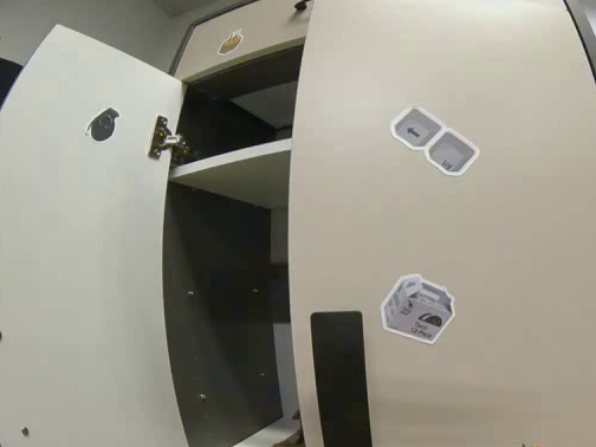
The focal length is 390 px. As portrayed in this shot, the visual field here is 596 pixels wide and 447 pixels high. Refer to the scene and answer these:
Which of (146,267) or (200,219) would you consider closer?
(146,267)

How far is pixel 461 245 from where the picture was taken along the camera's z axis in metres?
0.263

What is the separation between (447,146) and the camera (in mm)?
284

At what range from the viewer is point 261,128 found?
2.275 ft

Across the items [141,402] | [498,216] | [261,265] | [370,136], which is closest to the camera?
[498,216]

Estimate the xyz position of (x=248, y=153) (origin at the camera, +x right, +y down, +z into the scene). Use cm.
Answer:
(-6.1, -9.4, 44.1)

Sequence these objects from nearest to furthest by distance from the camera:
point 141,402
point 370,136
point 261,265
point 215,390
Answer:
point 370,136
point 141,402
point 215,390
point 261,265

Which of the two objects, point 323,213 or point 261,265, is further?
point 261,265

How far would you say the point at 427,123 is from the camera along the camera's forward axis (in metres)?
0.296

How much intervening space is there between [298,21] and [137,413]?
555mm

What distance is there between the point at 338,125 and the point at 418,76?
88mm

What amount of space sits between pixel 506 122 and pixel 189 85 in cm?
42.8

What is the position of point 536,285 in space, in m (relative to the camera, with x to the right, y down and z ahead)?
(0.173, 0.048, 0.232)

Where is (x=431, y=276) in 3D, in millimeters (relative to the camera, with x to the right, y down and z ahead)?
(99, 44, 268)

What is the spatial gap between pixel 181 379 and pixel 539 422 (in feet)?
1.400

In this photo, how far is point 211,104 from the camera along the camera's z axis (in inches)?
22.14

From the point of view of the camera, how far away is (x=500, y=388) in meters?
0.227

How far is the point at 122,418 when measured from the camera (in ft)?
1.127

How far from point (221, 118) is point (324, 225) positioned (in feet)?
1.210

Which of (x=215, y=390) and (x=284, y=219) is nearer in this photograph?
(x=215, y=390)

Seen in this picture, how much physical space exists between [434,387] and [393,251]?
4.96 inches

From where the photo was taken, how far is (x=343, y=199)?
1.019ft

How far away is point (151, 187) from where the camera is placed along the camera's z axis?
45.5 cm
